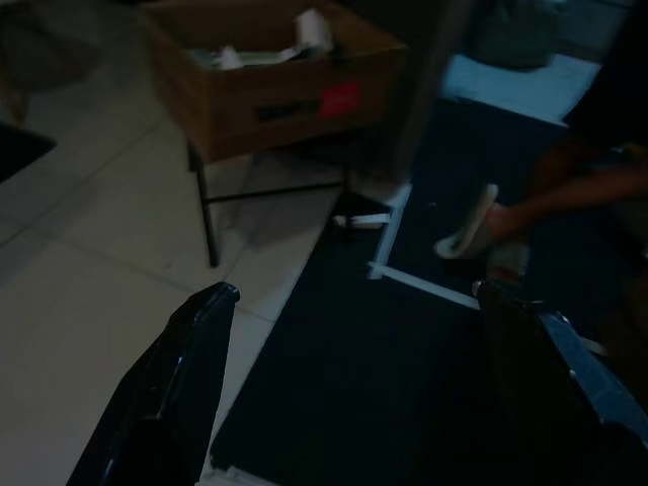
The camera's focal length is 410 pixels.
Of the point at (222, 107) and the packet located at (363, 218), which has the smaller depth? Answer in a sentence.
Answer: In the comparison between the point at (222, 107) and the packet located at (363, 218), the closer to the camera is the point at (222, 107).
i need the depth for the point at (246, 249)
Answer in a sentence.
Answer: The point at (246, 249) appears at a camera distance of 1087mm.
the depth at the point at (342, 270)? Answer in a sentence.
Answer: Along the camera's viewing axis, the point at (342, 270) is 1082mm out.
camera to the point at (190, 140) distance pls
Answer in a sentence.
Answer: The point at (190, 140) appears at a camera distance of 779mm.
